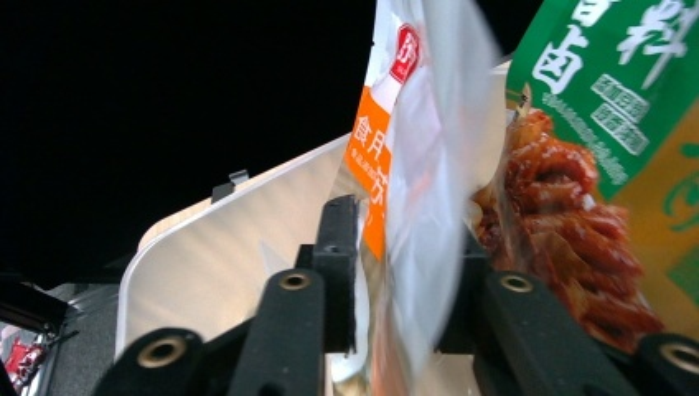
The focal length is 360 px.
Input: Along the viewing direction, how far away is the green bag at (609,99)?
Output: 13.2cm.
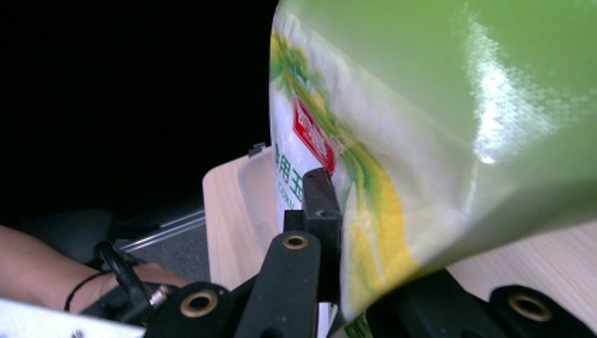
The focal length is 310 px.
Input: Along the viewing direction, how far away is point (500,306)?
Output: 5.5cm.
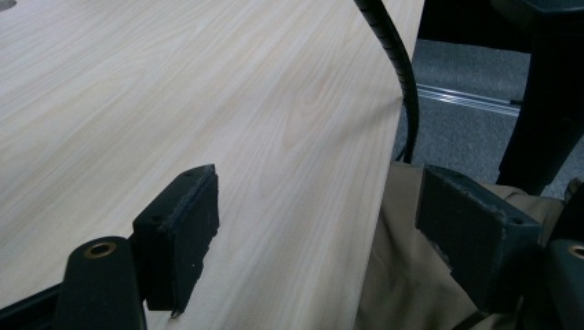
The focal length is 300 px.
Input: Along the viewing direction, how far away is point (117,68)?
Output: 28.0cm.
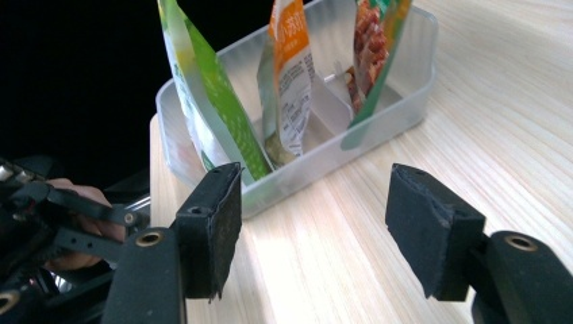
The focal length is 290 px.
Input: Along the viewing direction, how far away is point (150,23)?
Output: 81.6cm.
